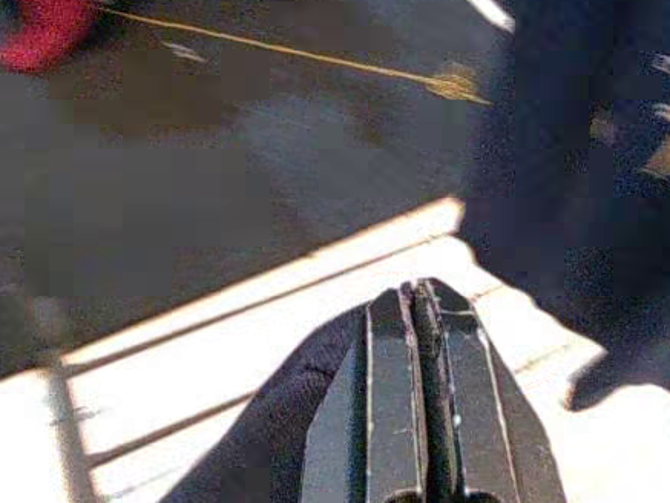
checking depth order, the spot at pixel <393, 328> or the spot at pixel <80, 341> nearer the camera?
the spot at pixel <393, 328>
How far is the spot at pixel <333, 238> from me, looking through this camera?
96.6 centimeters
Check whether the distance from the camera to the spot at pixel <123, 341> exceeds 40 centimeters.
yes
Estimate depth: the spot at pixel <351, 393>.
8.1 centimeters
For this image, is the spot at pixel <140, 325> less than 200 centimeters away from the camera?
yes
